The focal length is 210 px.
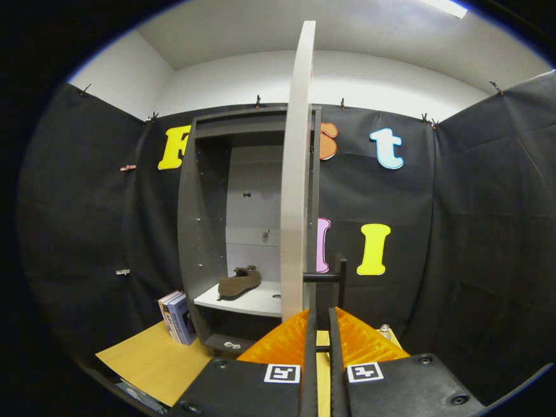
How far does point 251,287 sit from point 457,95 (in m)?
1.724

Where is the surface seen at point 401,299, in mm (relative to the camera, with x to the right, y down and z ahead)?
(601, 529, 819)

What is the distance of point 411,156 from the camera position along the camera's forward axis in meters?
0.842

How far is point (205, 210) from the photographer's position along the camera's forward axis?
652mm

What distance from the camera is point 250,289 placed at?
64.4 centimetres

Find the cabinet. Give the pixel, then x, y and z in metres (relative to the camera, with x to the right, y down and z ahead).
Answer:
(201, 203), at (-0.240, -0.022, 0.621)

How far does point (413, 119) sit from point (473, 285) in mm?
971

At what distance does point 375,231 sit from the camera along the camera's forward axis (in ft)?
2.789

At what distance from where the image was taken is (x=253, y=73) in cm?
100.7

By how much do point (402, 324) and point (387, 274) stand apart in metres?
0.386

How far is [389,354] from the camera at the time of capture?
64 mm

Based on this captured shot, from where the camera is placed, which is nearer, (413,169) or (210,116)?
(210,116)

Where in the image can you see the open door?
(296, 178)

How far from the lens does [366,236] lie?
0.855 m

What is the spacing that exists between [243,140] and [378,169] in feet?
2.003

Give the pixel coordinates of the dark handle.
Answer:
(333, 278)

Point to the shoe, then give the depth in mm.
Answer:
(239,283), 587 mm

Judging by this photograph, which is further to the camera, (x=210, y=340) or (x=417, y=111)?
(x=417, y=111)

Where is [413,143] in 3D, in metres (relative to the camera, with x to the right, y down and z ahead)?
(0.654, -0.399, 0.842)

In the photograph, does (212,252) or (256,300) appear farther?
(212,252)

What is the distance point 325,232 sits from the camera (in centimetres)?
88.3
